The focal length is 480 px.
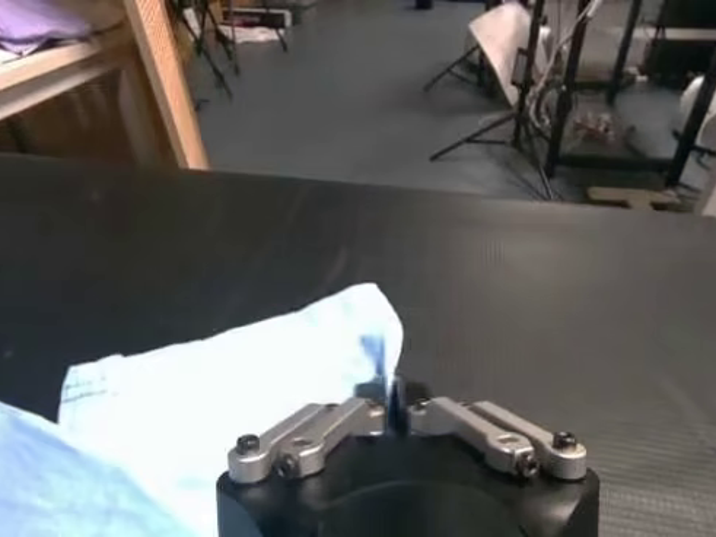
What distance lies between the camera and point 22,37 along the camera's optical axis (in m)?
0.76

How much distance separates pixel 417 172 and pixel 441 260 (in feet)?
6.20

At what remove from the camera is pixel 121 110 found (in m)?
1.02

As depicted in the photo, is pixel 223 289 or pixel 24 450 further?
pixel 223 289

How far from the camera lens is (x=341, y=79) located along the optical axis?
3281mm

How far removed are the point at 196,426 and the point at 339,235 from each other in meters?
0.15

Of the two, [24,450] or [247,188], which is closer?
[24,450]

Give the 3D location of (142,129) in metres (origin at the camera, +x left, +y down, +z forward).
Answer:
(0.472, -0.305, 1.060)

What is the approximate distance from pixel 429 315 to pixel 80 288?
0.21 metres

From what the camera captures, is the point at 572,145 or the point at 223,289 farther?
the point at 572,145

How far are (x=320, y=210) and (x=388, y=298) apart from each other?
0.11m

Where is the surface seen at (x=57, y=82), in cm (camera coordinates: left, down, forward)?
(50.0, -30.9, 80.6)

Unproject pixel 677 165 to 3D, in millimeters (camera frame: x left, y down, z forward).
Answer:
(-1271, -409, 1873)

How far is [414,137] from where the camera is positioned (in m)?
2.44

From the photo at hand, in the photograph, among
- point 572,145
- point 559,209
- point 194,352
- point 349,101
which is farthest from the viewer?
point 349,101

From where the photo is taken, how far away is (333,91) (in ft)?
10.16

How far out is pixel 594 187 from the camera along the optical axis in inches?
75.50

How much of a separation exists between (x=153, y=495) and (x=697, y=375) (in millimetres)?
249

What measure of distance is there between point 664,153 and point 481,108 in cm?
97.9

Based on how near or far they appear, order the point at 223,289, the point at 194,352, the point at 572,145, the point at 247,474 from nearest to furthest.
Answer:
the point at 247,474, the point at 194,352, the point at 223,289, the point at 572,145

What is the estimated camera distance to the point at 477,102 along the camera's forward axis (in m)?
2.81

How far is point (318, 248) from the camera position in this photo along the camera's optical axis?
32.0 cm

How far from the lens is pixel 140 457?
0.665 ft
